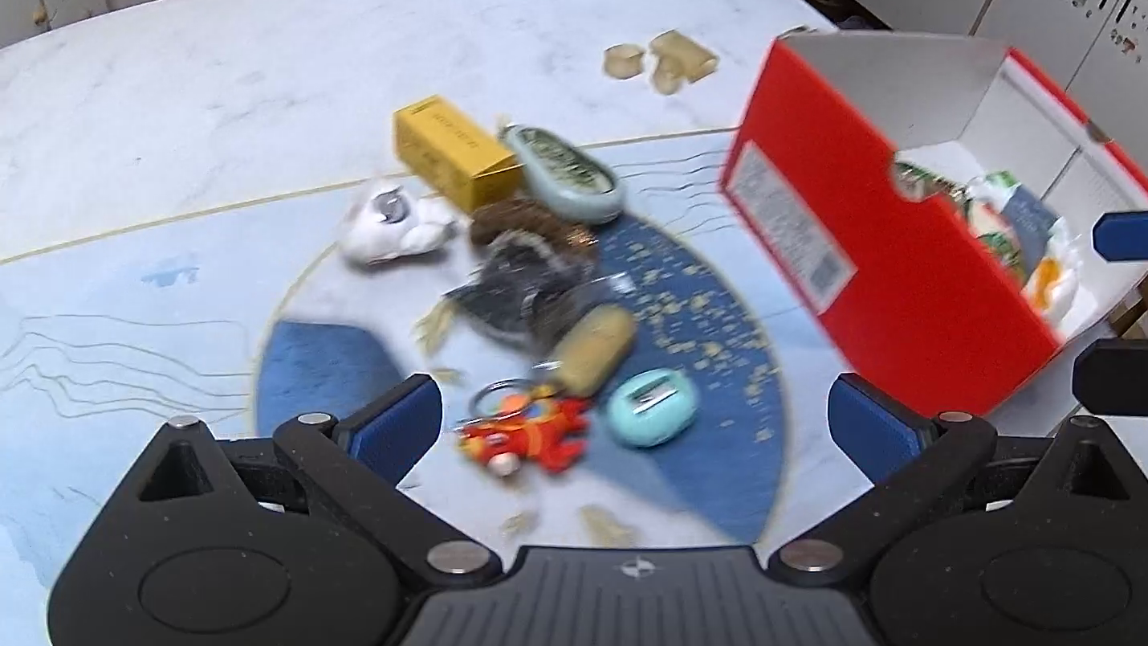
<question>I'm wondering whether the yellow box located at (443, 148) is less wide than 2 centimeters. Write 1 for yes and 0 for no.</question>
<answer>0</answer>
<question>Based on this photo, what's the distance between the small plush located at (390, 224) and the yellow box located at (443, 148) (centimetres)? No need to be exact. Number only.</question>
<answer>5</answer>
